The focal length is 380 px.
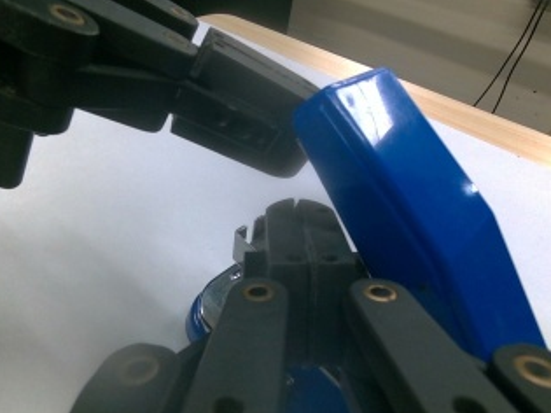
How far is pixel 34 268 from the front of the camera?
0.154 meters

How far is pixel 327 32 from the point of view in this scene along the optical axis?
1.395 metres

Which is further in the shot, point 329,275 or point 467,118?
point 467,118

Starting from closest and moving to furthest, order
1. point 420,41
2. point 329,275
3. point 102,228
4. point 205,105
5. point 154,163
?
point 329,275
point 205,105
point 102,228
point 154,163
point 420,41

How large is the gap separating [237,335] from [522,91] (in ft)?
4.531

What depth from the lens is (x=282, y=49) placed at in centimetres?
40.4

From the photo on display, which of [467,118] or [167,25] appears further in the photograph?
[467,118]

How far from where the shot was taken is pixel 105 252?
0.164 metres

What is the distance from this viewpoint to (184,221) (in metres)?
0.182

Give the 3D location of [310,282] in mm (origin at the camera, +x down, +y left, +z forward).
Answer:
(13, -6, 65)

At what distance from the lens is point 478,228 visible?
2.88 inches

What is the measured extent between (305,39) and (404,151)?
60.36 inches

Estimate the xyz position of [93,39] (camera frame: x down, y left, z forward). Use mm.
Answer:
(-27, 30, 61)

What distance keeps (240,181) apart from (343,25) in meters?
1.327

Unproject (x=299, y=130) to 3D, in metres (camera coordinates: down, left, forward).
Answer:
(-0.017, -0.005, 0.086)

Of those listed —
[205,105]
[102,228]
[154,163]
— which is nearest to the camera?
[205,105]

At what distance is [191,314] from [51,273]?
2.56 inches

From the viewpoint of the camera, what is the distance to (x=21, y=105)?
63 mm

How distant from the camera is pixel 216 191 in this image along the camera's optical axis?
20.0 centimetres

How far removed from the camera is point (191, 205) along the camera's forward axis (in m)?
0.191

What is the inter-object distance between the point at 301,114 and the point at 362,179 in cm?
2.5

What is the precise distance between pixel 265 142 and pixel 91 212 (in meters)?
0.122

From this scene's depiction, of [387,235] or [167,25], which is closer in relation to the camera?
[387,235]
